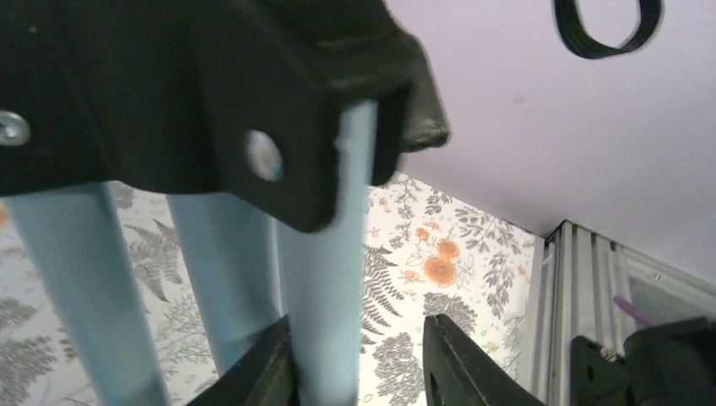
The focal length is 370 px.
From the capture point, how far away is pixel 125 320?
0.277ft

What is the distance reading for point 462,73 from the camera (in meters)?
0.513

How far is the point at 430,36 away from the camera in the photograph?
50.4 centimetres

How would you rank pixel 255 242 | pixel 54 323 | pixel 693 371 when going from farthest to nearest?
pixel 54 323
pixel 693 371
pixel 255 242

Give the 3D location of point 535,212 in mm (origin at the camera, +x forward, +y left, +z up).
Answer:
(586, -284, -17)

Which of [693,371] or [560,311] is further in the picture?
[560,311]

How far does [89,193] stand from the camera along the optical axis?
0.226 ft

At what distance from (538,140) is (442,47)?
19.1 cm

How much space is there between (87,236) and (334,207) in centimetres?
5.3

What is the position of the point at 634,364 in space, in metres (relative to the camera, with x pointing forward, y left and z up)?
(0.276, -0.210, -0.124)

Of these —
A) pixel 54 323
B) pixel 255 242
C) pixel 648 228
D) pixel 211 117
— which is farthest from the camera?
pixel 648 228

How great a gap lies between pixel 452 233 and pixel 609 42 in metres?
0.293

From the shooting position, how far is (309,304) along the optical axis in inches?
2.77

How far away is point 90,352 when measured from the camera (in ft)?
0.274

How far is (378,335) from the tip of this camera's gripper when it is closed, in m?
0.291

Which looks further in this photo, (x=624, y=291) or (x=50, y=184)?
(x=624, y=291)

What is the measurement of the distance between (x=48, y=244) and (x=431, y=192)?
0.514m

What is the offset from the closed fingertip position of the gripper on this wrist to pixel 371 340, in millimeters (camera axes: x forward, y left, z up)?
(267, -10, -103)

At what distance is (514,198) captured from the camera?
58.7cm

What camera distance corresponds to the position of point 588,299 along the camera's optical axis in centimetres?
46.0

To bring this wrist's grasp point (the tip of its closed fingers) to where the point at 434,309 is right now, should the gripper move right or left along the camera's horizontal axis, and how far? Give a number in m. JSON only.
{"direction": "right", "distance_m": 0.081}

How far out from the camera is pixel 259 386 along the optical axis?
6.0 cm

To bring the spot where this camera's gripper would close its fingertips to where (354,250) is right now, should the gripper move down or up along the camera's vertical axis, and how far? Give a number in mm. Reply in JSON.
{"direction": "up", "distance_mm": 26}

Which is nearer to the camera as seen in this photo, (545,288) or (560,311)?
(560,311)

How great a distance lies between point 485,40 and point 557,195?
25.8 centimetres

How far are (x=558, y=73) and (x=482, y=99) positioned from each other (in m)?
0.099

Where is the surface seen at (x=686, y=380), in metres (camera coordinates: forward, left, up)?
(0.243, -0.219, -0.119)
